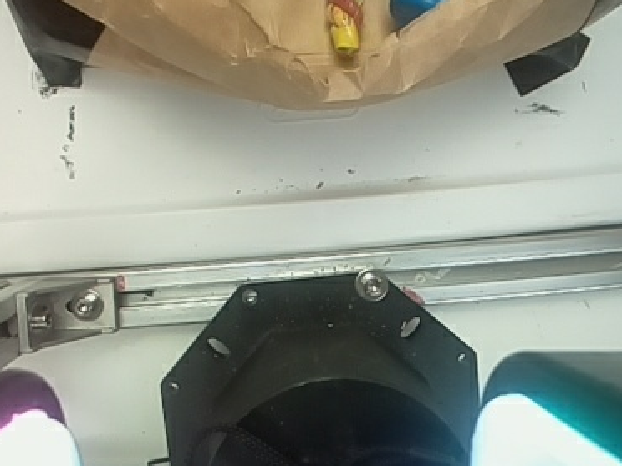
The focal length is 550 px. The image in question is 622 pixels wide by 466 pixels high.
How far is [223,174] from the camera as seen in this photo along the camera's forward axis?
27.8 centimetres

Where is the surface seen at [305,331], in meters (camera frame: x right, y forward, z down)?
(-0.003, 0.268, 0.047)

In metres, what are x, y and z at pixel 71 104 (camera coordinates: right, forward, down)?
(-0.122, 0.269, -0.066)

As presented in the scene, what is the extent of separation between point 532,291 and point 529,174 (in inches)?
2.37

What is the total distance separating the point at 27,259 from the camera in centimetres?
27.0

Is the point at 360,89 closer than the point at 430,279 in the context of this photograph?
Yes

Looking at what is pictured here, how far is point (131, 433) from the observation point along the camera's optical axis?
299 mm

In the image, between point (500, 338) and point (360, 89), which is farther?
point (500, 338)

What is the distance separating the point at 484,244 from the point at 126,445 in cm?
22.1

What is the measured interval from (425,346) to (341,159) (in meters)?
0.102

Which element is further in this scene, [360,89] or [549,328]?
[549,328]

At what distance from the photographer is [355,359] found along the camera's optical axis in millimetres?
229

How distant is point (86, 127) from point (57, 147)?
0.71 inches

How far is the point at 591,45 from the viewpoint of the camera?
0.293 meters

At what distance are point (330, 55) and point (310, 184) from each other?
0.065 metres

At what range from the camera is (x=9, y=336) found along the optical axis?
241 mm

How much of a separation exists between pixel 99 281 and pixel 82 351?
0.162 ft

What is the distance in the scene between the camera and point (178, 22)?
0.499 feet

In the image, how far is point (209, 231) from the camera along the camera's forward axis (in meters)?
0.278

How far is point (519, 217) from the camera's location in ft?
0.953

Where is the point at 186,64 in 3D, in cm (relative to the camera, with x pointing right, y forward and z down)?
(-4.0, 17.5, -5.5)
